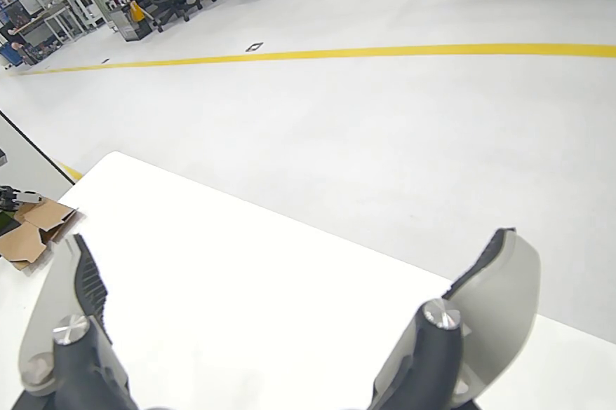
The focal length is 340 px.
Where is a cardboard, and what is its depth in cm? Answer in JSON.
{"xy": [43, 221], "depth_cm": 64.8}
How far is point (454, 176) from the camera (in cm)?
116.4
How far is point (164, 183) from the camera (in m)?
0.621
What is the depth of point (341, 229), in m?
1.194
